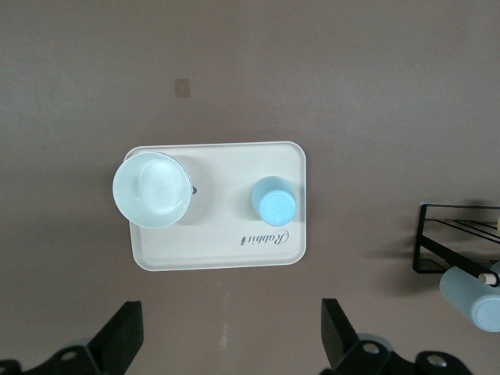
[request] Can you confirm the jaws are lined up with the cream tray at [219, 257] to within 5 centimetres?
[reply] No
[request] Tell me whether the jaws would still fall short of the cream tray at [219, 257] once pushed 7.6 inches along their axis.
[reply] Yes
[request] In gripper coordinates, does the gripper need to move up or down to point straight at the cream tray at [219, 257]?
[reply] Down
